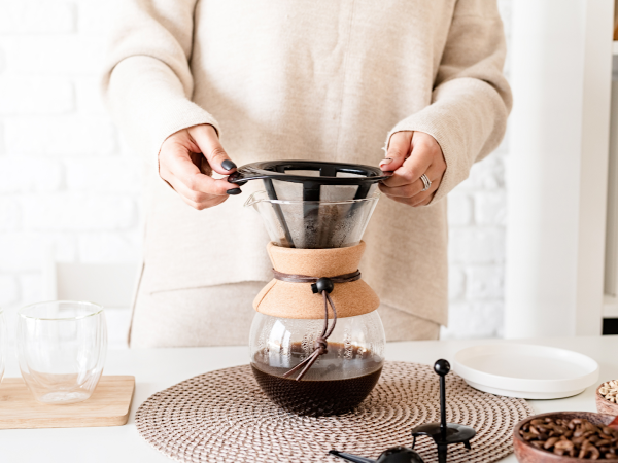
Along whichever side is longest, how long is the perforated metal rim at pixel x=306, y=165? No need to be exact.
Answer:
About 0.14 metres
Along whichever side is longest, how long is the leather cord knot at pixel x=327, y=330? No need to be exact.
Answer:
About 0.09 metres
Along whichever side is longest, how long is the white ceramic plate at pixel x=525, y=370? No need to be exact.
Answer:
About 0.15 metres
Along whichever side is longest, how long is the pour-over coffee maker at pixel x=315, y=286? No need to be exact.
Answer:
About 0.22 metres
